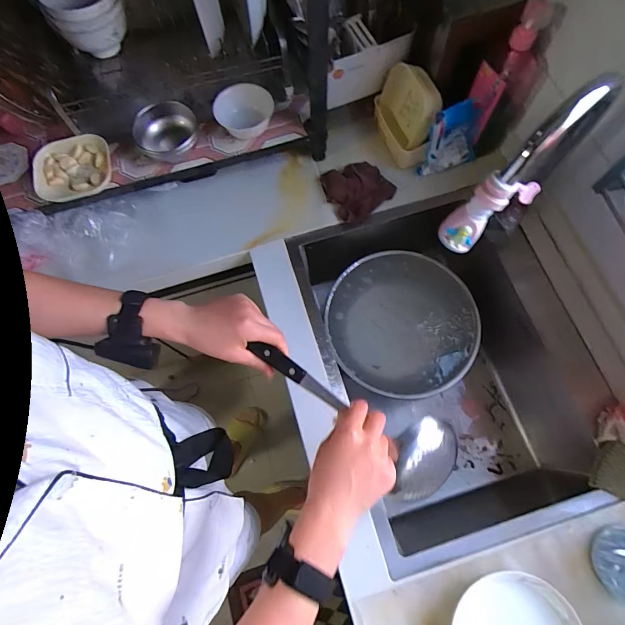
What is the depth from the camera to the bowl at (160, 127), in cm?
68.8
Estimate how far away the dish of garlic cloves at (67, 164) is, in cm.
68.5
